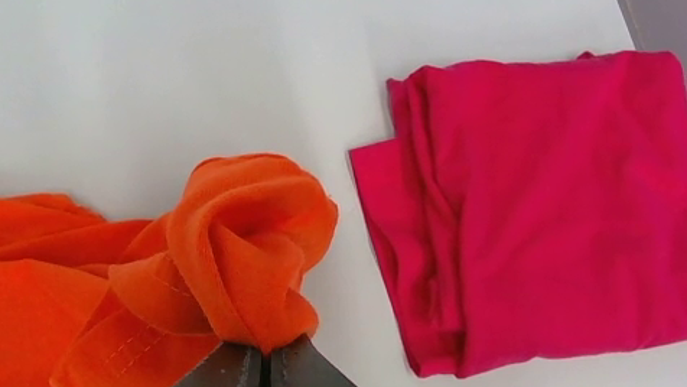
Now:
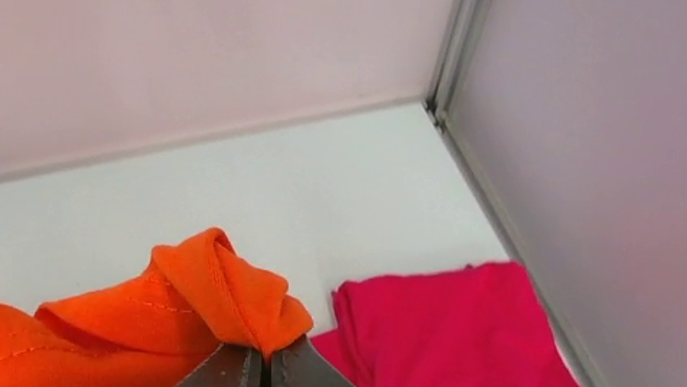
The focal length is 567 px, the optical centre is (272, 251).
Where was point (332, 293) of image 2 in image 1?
[393, 85]
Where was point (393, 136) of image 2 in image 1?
out of view
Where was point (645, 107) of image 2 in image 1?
out of view
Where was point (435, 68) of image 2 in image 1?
out of view
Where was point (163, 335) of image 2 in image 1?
moved
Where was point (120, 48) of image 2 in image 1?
out of view
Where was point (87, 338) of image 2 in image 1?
moved
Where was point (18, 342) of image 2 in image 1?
moved
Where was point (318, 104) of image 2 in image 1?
out of view
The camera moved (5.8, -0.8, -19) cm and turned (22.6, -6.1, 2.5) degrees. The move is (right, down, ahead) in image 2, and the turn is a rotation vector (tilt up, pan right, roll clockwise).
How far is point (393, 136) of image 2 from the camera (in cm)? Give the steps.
Same point in image 1: out of view, so can't triangulate
Estimated depth ≈ 71.4 cm
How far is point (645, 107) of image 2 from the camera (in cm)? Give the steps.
Same point in image 1: out of view, so can't triangulate
Estimated depth ≈ 45.4 cm
